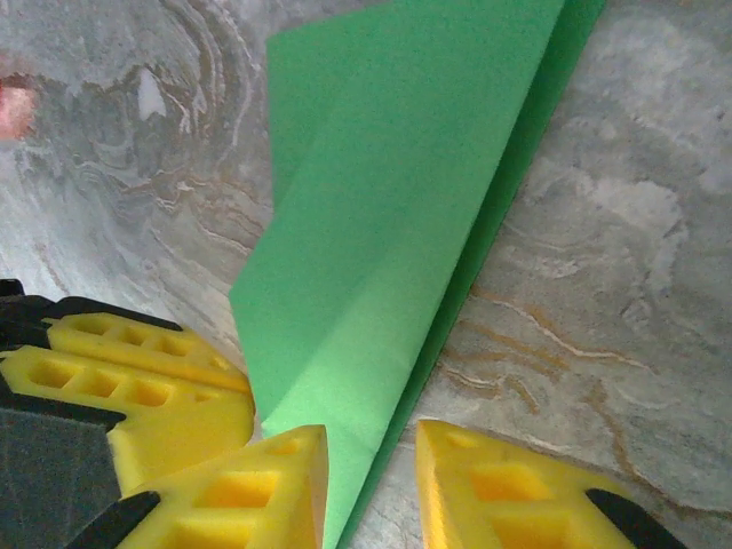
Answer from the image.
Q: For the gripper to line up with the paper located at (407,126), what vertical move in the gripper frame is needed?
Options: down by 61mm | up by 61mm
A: up by 61mm
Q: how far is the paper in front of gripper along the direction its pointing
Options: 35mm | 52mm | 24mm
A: 24mm
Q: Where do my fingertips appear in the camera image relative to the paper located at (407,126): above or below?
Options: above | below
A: below
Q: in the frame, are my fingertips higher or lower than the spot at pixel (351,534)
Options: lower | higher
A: higher
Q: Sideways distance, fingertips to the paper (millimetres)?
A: right by 7mm
